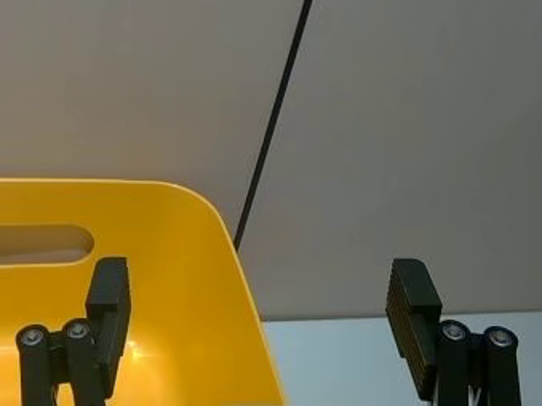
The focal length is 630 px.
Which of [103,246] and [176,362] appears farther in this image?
[176,362]

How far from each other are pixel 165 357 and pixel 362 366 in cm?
14.2

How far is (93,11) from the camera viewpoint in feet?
0.836

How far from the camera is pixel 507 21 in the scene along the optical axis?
0.307 m

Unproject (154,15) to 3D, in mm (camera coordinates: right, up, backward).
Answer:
(-50, 81, -262)

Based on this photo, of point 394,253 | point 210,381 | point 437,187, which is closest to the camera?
point 210,381

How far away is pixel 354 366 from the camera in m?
0.442

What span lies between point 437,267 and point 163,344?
19.1 cm

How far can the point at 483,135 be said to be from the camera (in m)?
0.358

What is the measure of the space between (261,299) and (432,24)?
21.1cm

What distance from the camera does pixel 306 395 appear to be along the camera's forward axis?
1.363 ft

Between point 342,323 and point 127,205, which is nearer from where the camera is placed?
point 127,205

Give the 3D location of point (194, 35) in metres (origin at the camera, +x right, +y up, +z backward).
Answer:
(-0.034, 0.075, -0.274)

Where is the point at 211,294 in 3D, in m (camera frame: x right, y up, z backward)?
(-0.031, -0.046, -0.323)

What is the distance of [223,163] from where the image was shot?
1.087 ft

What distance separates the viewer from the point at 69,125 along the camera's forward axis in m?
0.291

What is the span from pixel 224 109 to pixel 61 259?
130mm

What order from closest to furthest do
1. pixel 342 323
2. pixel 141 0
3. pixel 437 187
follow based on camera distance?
1. pixel 141 0
2. pixel 437 187
3. pixel 342 323

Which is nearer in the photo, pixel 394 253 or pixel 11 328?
pixel 11 328

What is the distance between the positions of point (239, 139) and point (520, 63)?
5.89 inches

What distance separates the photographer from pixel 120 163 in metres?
0.315

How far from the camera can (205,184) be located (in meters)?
0.339

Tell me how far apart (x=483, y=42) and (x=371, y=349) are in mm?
234
